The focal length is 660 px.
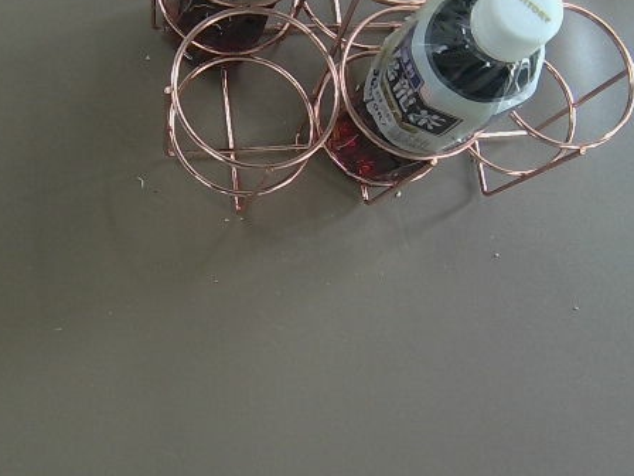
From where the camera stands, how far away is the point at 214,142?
43.5 centimetres

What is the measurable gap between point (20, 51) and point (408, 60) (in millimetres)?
266

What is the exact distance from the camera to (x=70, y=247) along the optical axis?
0.40 metres

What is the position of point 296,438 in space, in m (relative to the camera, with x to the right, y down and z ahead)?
(-0.013, 0.126, 0.418)

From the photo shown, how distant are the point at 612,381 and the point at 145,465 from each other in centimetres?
32.2

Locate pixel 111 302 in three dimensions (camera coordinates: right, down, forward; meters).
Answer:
(-0.128, 0.040, 0.404)

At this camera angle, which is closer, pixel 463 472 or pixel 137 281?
pixel 137 281

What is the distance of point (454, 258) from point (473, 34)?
0.723 ft

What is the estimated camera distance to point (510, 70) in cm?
28.0

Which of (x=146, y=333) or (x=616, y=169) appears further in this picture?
(x=616, y=169)

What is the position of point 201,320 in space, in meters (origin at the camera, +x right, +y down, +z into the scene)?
(-0.073, 0.053, 0.416)

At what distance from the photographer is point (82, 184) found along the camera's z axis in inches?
16.19

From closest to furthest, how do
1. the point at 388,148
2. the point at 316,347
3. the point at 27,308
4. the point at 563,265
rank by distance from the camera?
the point at 388,148 → the point at 27,308 → the point at 316,347 → the point at 563,265

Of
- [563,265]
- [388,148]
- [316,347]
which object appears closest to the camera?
[388,148]

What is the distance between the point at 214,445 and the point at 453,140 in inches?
9.14

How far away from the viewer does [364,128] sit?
1.120ft

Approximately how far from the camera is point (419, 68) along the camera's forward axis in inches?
11.37

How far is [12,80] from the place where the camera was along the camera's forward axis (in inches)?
16.16

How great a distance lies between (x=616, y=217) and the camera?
499 mm

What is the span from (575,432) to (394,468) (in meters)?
0.13

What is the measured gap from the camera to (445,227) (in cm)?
46.6

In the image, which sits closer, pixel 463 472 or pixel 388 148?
pixel 388 148

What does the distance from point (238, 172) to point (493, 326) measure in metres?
0.20
